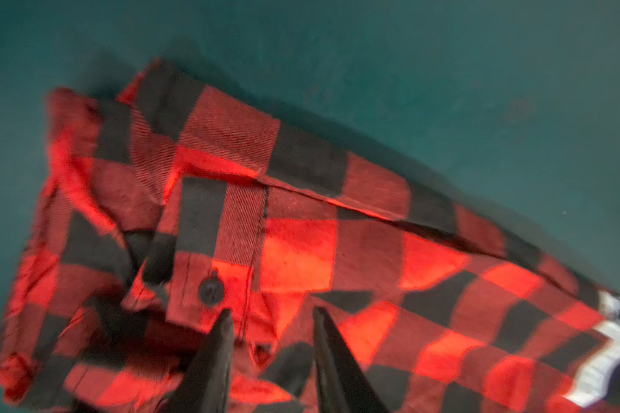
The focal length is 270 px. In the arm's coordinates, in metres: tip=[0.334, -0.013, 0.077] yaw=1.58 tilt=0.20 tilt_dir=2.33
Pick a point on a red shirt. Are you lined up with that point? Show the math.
Red shirt: pixel (266, 254)
Going straight down, the gripper lands at: (259, 263)
Offset right in the image ≈ 0.003 m
Offset up in the image ≈ 0.004 m
Image right, in the arm's axes = (cos(yaw), sin(yaw)) = (cos(1.58), sin(1.58)) = (-0.009, 1.000)
Image up, in the arm's axes = (-sin(yaw), cos(yaw)) = (-1.000, -0.009)
Move = offset right * image right + offset up * image up = 0.003 * (-0.009, 1.000) + 0.004 * (-1.000, -0.009) = (-0.004, 0.003) m
New position = tip + move = (0.334, -0.013) + (-0.004, 0.003) = (0.330, -0.010) m
Length of the move = sqrt((-0.004)^2 + 0.003^2) = 0.005 m
Lined up (within 0.02 m)? 0.005 < 0.02, so yes
